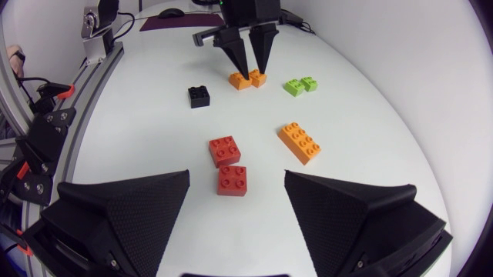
Straight-line distance, the black brick located at (199, 95) to the long orange brick located at (300, 142): seven inches.
